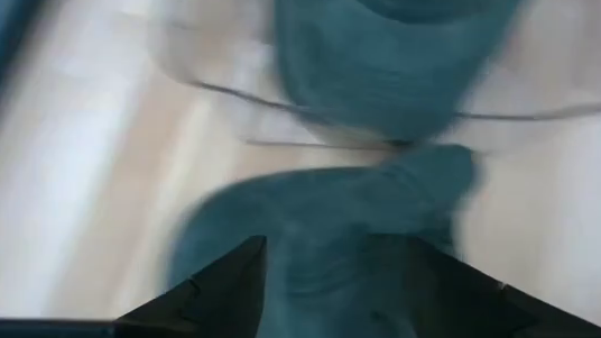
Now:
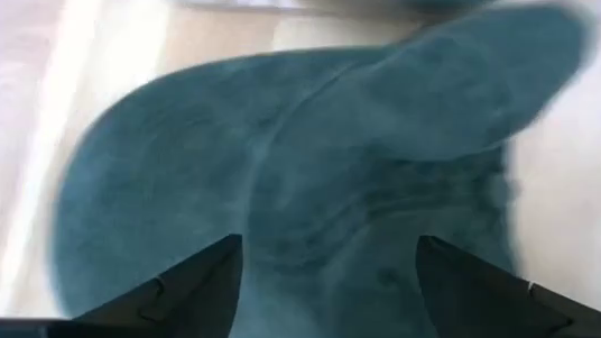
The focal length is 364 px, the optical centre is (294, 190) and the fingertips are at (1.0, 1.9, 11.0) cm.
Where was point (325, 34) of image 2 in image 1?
[332, 158]
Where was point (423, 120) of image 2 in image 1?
[385, 210]
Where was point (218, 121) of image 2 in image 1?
[265, 210]
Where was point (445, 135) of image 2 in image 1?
[398, 218]
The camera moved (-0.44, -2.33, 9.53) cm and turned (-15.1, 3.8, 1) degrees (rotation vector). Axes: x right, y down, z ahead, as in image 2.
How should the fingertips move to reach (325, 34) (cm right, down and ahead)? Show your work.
Match in image 1: (332, 158)
Lens distortion: small
Corrected for the turn = (332, 158) rotated by (15.1, -3.8, -1) degrees = (308, 57)
Parallax in y = 57 - 34 = 23 px
Pixels from centre = 57 - 190 = -133 px
Depth = (focal length * move down - pixels from centre * move ahead) / parallax = (364 * (-2.33) - (-133) * 9.53) / 23 = (-848.12 - (-1267.49)) / 23 = 419.37 / 23 = 18.2 cm
Right of the camera = (x - centre x) * depth / focal length = (325 - 294) * 18.2 / 364 = 1.5 cm
Down from the camera = (y - centre y) * depth / focal length = (34 - 190) * 18.2 / 364 = -7.8 cm
From the fingertips = (right, down, depth) - fingertips = (1.5, -7.8, 18.2) - (1.0, 1.9, 11.0) = (0.5, -9.7, 7.2) cm
Between the fingers? no
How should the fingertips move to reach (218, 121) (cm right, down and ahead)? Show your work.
Match in image 1: (265, 210)
Lens distortion: small
Corrected for the turn = (265, 210) rotated by (15.1, -3.8, -1) degrees = (239, 113)
Parallax in x = 239 - 218 = 21 px
Pixels from centre = 239 - 294 = -55 px
Depth = (focal length * move right - pixels from centre * move ahead) / parallax = (364 * (-0.44) - (-55) * 9.53) / 21 = (-160.16 - (-524.15)) / 21 = 363.99 / 21 = 17.3 cm
Right of the camera = (x - centre x) * depth / focal length = (218 - 294) * 17.3 / 364 = -3.6 cm
Down from the camera = (y - centre y) * depth / focal length = (121 - 190) * 17.3 / 364 = -3.3 cm
From the fingertips = (right, down, depth) - fingertips = (-3.6, -3.3, 17.3) - (1.0, 1.9, 11.0) = (-4.6, -5.2, 6.3) cm
Between the fingers? no
